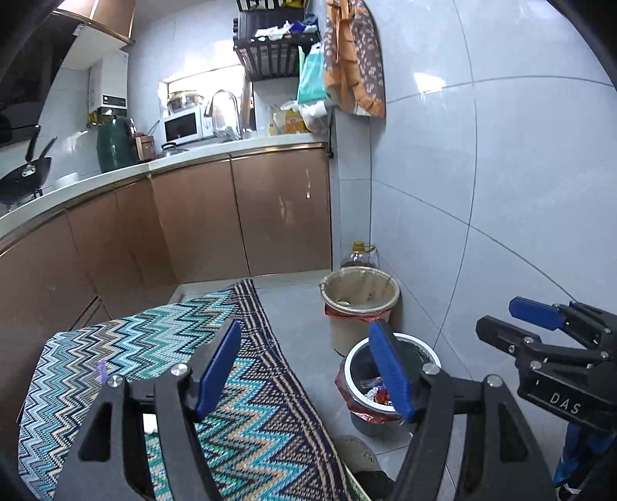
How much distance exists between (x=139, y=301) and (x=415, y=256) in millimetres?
1081

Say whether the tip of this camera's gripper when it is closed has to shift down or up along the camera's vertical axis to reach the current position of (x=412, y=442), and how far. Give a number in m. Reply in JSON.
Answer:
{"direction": "down", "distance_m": 0.019}

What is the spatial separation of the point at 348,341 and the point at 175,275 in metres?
1.02

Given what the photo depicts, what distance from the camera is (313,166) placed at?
105.1 centimetres

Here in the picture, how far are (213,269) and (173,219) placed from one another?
35.3 centimetres

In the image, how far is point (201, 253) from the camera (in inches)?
46.77

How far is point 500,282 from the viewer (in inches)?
12.69

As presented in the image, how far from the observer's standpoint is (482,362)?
1.184 ft

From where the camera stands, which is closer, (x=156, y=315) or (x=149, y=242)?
(x=156, y=315)

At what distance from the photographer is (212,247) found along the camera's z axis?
1.18 metres

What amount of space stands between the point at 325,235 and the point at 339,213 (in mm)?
217

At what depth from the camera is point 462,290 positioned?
445 mm

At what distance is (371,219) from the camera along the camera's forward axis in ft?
3.30

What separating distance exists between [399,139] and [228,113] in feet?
3.99

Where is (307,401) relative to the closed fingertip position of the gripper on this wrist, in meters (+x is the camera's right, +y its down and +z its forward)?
(0.004, 0.146, 0.132)

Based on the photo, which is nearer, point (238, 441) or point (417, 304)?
point (238, 441)

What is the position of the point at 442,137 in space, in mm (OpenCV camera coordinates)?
(315, -279, 423)

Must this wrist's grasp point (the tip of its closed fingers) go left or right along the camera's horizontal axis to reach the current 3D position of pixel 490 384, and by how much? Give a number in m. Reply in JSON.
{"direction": "right", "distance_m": 0.068}

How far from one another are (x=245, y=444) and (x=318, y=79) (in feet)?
3.33

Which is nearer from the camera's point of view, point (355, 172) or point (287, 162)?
point (355, 172)

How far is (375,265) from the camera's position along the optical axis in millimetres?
985

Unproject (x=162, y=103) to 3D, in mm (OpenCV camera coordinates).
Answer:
(-1061, -1161, 1241)

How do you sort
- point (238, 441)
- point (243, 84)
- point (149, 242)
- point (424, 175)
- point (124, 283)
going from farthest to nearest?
1. point (243, 84)
2. point (149, 242)
3. point (124, 283)
4. point (424, 175)
5. point (238, 441)

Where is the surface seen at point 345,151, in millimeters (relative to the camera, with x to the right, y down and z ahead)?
(159, -431, 865)

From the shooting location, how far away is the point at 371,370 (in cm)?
63.2

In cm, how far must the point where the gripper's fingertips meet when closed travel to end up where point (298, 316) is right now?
99.7

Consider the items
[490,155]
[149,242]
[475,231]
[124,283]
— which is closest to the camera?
[490,155]
